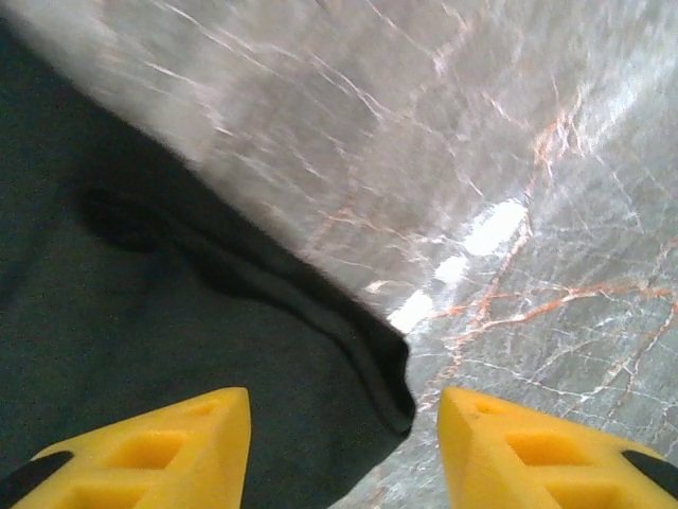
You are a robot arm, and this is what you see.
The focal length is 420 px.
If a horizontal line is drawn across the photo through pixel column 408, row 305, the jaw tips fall below it.
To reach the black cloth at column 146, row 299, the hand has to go left.
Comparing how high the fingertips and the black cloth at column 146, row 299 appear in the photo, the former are lower.
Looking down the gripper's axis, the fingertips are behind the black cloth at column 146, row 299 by 39 millimeters.
